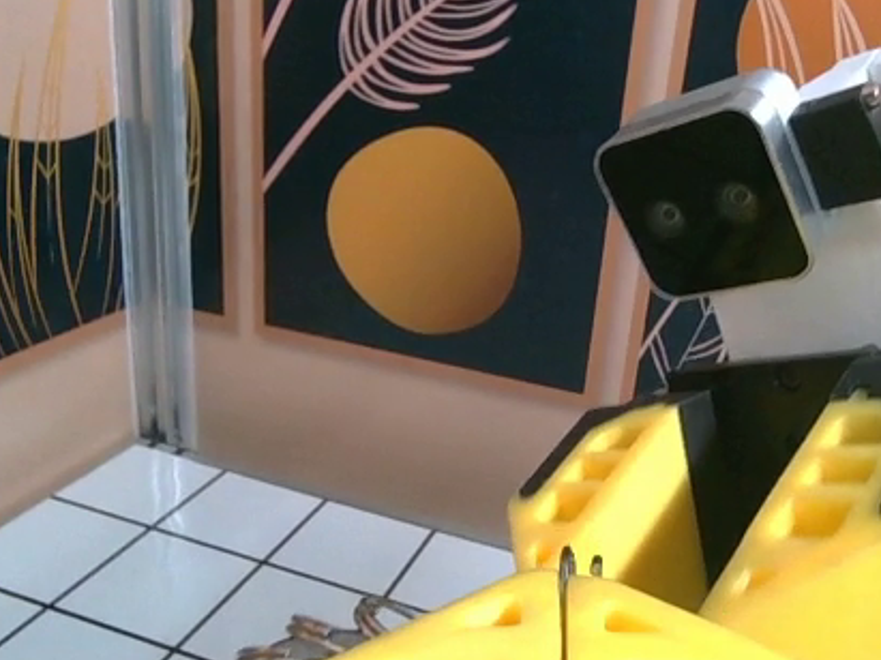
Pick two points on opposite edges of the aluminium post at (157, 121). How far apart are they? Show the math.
Actual span ≈ 5.4 cm
Endpoints: (118, 123), (185, 120)
Apparent span = sqrt((185 - 118)^2 + (123 - 120)^2) = 67 px
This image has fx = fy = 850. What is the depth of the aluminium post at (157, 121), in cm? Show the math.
Depth = focal length * actual span / apparent span = 850 * 5.4 / 67 = 68.5 cm
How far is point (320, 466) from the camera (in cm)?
82.3
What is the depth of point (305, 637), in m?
0.544
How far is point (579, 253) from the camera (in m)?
0.688
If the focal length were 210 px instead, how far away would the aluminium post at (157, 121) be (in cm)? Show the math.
Depth = focal length * actual span / apparent span = 210 * 5.4 / 67 = 16.9 cm
